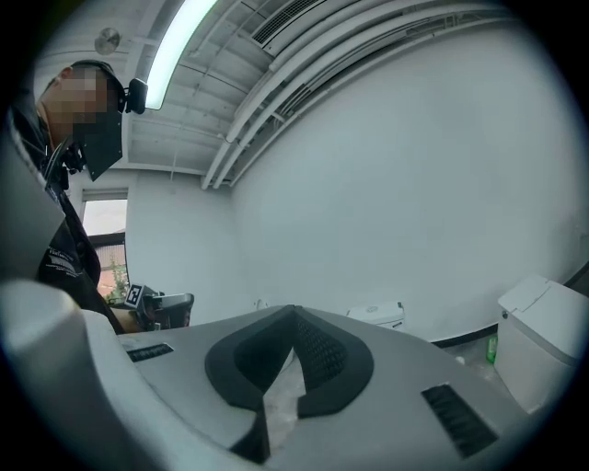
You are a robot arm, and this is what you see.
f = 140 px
Between the spot at (307, 194) and the spot at (365, 185), the object deeper in the scene is the spot at (307, 194).
Depth comparison of the spot at (294, 143) and the spot at (231, 280): the farther is the spot at (231, 280).
Measured in 3D, the distance from the spot at (237, 130) to the spot at (307, 194) is 1.14 m.
